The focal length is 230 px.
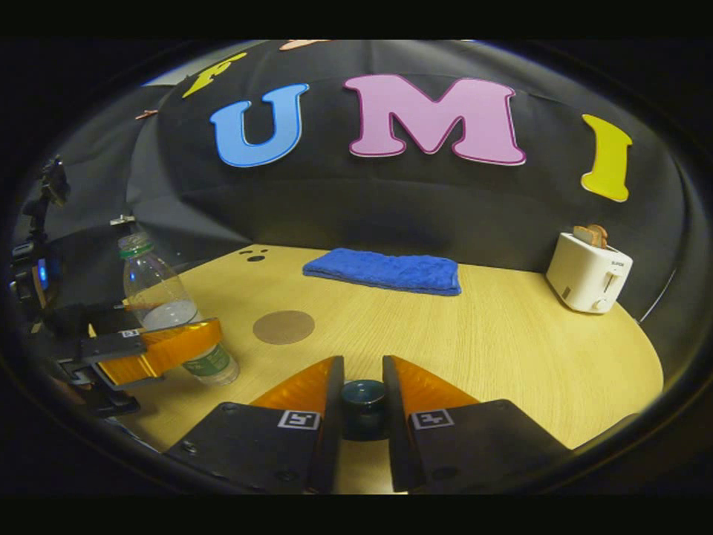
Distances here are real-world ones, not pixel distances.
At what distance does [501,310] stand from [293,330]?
379mm

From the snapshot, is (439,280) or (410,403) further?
(439,280)

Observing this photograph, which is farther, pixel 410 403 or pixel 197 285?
pixel 197 285

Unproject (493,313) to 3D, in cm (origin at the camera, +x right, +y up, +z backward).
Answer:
(25.3, -9.0, -34.8)

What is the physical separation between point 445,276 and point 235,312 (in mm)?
434

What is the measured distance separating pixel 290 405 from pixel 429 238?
1.741ft

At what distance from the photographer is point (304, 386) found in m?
0.097

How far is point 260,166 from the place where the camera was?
1.667ft

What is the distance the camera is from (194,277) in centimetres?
52.5

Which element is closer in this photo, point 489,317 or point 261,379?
point 261,379

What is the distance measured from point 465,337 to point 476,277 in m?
0.247

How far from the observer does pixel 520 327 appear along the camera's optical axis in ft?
0.979

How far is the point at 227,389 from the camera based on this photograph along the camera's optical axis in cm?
20.2

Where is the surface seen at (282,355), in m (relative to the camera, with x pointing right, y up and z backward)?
(-0.103, -0.136, -0.277)

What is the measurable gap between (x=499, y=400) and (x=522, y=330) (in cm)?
32.8

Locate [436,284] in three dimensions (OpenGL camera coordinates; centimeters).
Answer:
(15.9, -3.6, -42.8)

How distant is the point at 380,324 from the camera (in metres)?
0.345

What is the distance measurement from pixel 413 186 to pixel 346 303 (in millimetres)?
318

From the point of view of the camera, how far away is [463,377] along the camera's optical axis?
222mm

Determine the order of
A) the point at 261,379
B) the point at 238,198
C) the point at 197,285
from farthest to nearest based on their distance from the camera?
the point at 238,198, the point at 197,285, the point at 261,379

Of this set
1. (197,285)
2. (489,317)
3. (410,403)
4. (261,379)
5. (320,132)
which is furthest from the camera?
(197,285)

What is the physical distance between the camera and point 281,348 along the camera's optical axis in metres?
0.291

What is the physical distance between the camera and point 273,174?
20.66 inches
